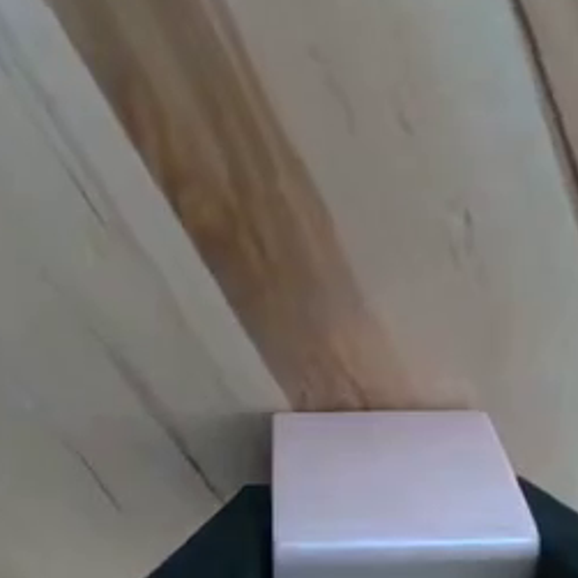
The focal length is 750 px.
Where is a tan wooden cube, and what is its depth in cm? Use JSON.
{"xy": [394, 556], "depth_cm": 8.3}
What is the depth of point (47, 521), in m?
0.116
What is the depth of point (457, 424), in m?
0.103
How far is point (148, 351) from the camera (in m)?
0.100
